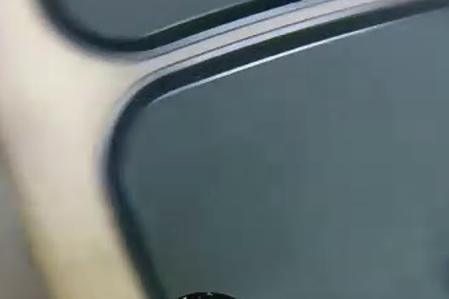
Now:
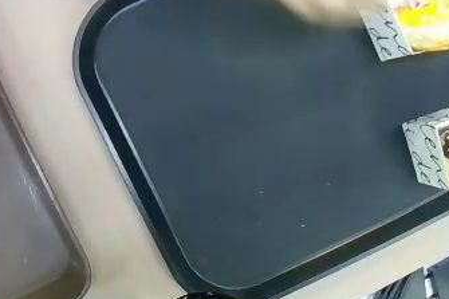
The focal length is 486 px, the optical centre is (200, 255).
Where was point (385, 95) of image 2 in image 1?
[448, 221]
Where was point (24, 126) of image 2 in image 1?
[32, 229]
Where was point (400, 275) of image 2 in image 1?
out of view
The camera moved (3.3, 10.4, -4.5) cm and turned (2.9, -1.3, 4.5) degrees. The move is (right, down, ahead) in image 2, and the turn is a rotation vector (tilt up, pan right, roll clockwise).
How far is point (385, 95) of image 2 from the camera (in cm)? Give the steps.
Same point in image 1: (448, 221)
Lens distortion: too large to triangulate
Estimated depth: about 35.3 cm
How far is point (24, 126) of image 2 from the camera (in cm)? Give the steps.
Same point in image 1: (32, 229)
Lens distortion: too large to triangulate
Estimated depth: about 34.4 cm
